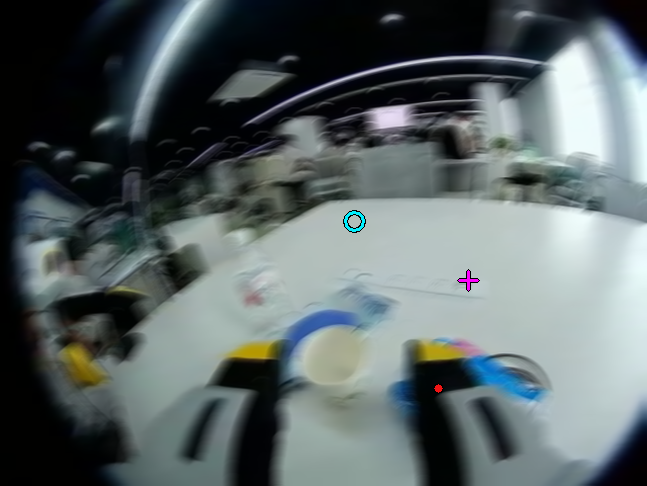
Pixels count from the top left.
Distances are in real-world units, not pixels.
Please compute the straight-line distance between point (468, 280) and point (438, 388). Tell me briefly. 0.368 m or so.
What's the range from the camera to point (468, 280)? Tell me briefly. About 0.359 m.
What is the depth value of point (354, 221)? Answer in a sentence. It's roughly 0.810 m from the lens.
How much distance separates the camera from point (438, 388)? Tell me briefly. Roughly 0.060 m.
